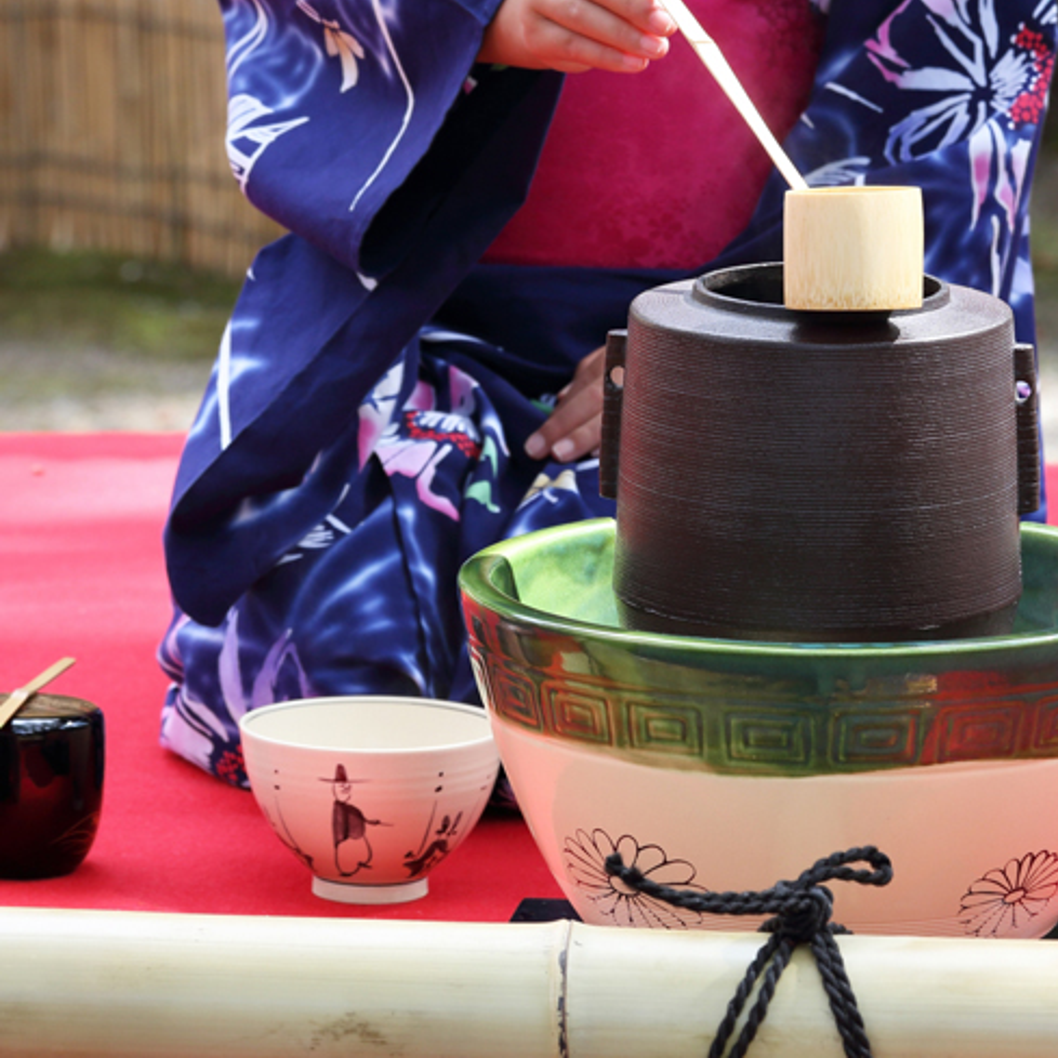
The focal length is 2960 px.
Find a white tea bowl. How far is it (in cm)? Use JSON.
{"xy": [371, 788], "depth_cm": 163.4}
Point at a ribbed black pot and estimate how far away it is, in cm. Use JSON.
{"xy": [818, 464], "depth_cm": 140.3}
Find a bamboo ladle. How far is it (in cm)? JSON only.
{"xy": [816, 219], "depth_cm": 141.6}
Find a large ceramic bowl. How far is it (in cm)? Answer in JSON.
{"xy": [825, 741], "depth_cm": 136.8}
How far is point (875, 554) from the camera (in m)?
1.41
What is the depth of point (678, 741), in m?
1.38
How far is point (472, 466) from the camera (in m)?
1.97
